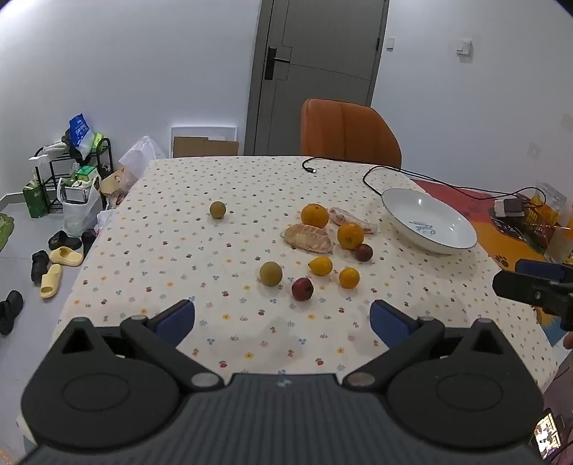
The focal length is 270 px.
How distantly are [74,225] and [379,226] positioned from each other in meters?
1.740

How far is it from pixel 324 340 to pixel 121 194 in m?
1.814

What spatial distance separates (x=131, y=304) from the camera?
0.248 metres

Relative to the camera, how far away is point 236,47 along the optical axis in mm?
1357

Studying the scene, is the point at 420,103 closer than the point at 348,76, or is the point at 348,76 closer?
the point at 420,103

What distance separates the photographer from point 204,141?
1.633 metres

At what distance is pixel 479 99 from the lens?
818 millimetres

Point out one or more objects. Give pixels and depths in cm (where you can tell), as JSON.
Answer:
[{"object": "black cable", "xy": [421, 176]}, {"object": "rack", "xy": [55, 184]}, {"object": "charger", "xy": [509, 207], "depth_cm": 58.9}, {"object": "orange chair", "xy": [349, 132], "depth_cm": 86.4}, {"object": "patterned tablecloth", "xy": [201, 250], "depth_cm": 33.7}, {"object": "empty white bowl", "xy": [430, 224], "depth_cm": 48.0}]

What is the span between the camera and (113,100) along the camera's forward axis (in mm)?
1351

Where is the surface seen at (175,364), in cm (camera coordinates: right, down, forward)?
(-3.0, 3.5, 6.4)

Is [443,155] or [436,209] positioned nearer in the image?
[436,209]

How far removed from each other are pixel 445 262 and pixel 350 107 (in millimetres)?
693

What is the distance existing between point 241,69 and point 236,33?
0.268 metres

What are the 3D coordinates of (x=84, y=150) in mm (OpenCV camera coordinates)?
(-1295, -579, 1308)

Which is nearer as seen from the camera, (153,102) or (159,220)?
(159,220)

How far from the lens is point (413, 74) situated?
1.224m

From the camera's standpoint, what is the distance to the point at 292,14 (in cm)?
126.8

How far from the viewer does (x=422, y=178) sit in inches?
29.34
